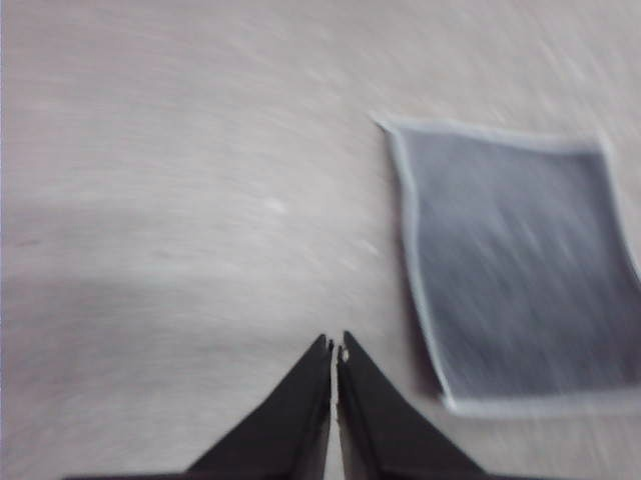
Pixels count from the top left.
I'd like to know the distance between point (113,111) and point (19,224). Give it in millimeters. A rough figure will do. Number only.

102

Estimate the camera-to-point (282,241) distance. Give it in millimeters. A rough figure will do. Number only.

324

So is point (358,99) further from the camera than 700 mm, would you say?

No.

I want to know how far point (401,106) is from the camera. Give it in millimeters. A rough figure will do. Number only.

421

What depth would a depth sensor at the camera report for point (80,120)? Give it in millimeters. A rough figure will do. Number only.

314

